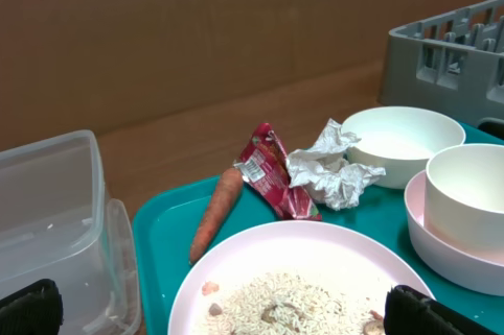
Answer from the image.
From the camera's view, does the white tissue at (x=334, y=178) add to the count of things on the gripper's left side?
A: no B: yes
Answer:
A: no
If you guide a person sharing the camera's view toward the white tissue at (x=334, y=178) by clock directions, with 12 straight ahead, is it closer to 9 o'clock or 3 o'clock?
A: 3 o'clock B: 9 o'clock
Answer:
A: 3 o'clock
